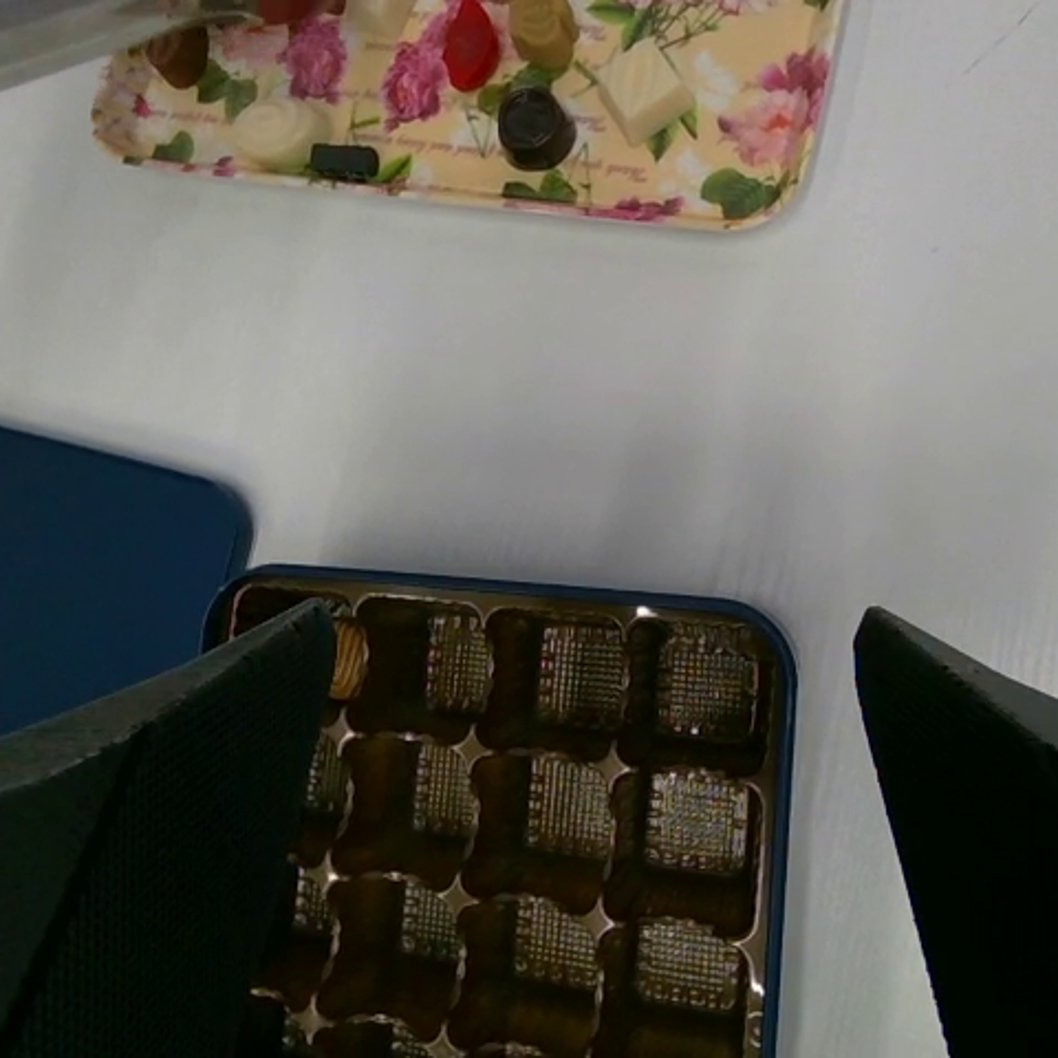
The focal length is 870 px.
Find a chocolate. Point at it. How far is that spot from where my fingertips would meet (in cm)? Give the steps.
Where the fingertips would meet: pixel (591, 631), depth ~ 14.9 cm
Chocolate: pixel (532, 122), depth ~ 30.6 cm
Forward = object depth - fingertip depth = 30.6 - 14.9 = 15.7 cm
Right of the fingertips ~ -2.4 cm
Down from the fingertips ~ -16.2 cm
Distance = sqrt(forward**2 + right**2 + down**2) = sqrt(15.7**2 + (-2.4)**2 + (-16.2)**2) = 22.7 cm
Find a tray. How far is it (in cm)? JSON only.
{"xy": [728, 164], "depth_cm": 30.3}
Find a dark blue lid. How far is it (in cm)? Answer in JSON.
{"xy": [62, 567], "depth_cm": 35.2}
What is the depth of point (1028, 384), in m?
0.28
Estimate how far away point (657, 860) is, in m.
0.28
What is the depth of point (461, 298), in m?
0.32
